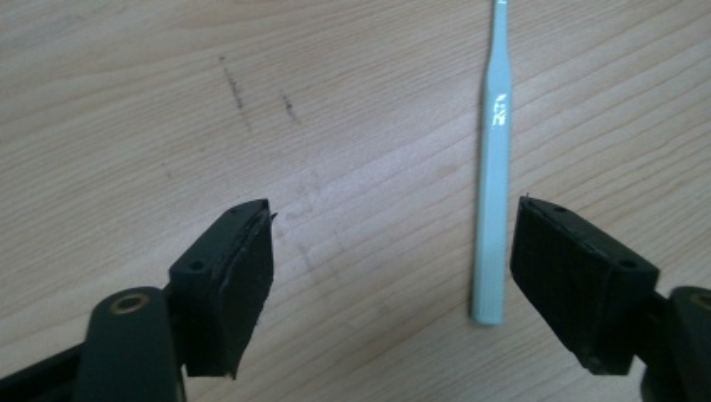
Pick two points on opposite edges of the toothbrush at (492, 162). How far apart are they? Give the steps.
True span ~ 1.3 cm
Edges: (478, 162), (508, 163)
Apparent span = sqrt((508 - 478)**2 + (163 - 162)**2) = 30 px
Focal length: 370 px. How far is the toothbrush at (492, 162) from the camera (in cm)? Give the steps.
Distance = focal length * true span / apparent span = 370 * 1.3 / 30 = 16.0 cm
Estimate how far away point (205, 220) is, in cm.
16.5
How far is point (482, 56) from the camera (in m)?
0.18
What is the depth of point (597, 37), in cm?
17.7
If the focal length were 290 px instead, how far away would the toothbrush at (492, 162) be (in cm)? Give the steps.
Distance = focal length * true span / apparent span = 290 * 1.3 / 30 = 12.6 cm
